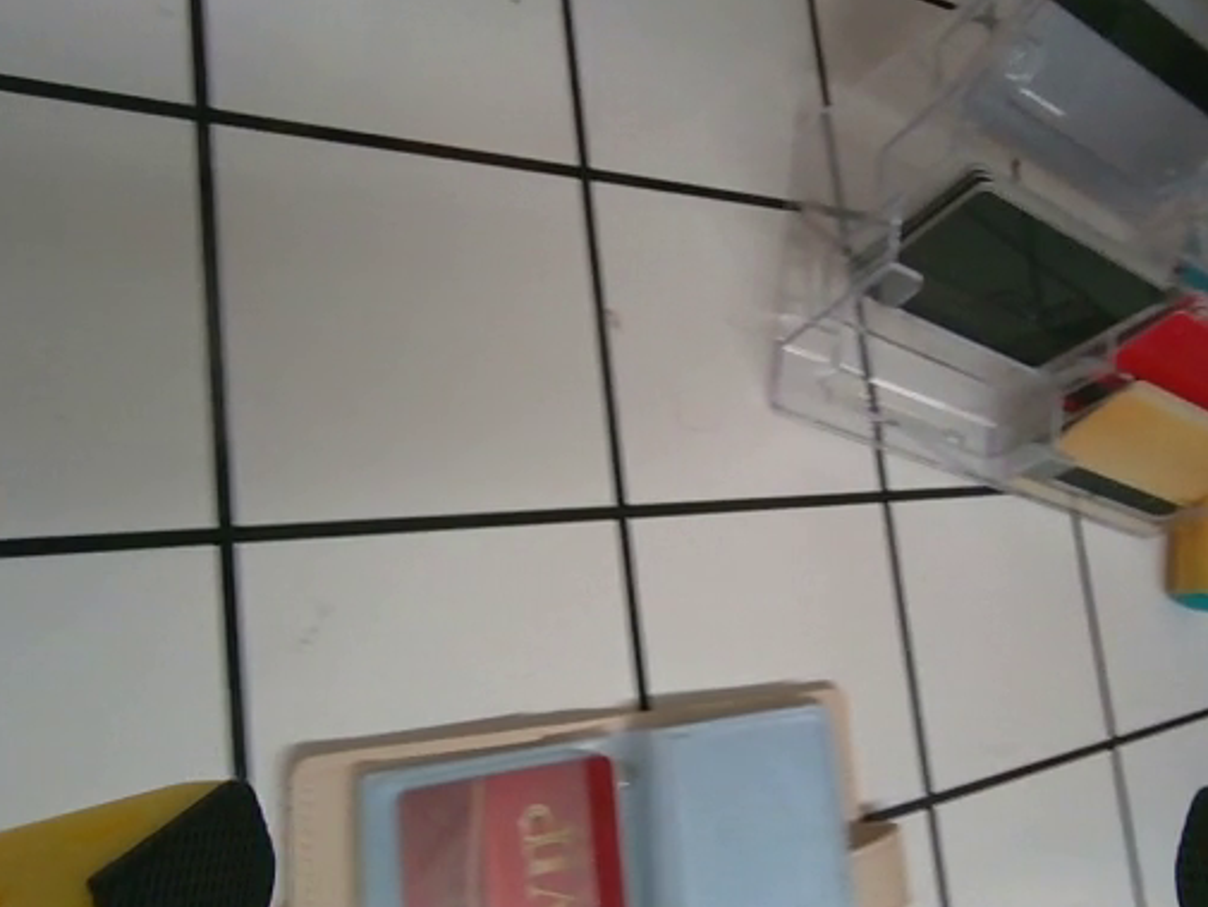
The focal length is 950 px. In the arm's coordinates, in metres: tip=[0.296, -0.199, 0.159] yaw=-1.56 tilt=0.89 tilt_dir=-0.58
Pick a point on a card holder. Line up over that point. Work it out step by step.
Card holder: pixel (752, 862)
Going straight down, the gripper lands at: (357, 764)
Gap right in the picture ≈ 0.103 m
Gap up in the picture ≈ -0.027 m
Picture right, in the arm's axes = (cos(yaw), sin(yaw)) = (cos(-1.56), sin(-1.56)) = (0.011, -1.000)
Picture up, in the arm's axes = (-sin(yaw), cos(yaw)) = (1.000, 0.011)
Move = gap right × picture right + gap up × picture up = 0.103 × (0.011, -1.000) + (-0.027) × (1.000, 0.011) = (-0.026, -0.103) m
Target = tip + move = (0.296, -0.199) + (-0.026, -0.103) = (0.270, -0.302) m
Distance to move = √((-0.026)² + (-0.103)²) = 0.106 m
Lined up before moving (within 0.02 m)? 0.106 ≥ 0.02, so no
